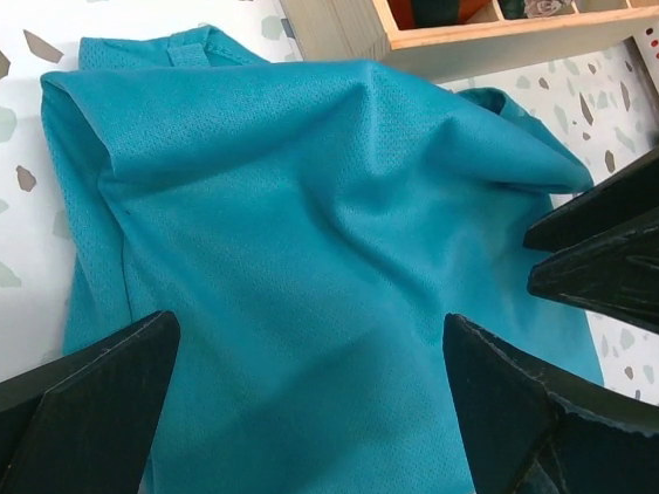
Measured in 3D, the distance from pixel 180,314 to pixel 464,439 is 0.098 m.
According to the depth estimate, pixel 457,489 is 0.176 m from the camera.
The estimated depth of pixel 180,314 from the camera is 0.156 m.
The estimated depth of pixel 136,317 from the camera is 0.150 m.
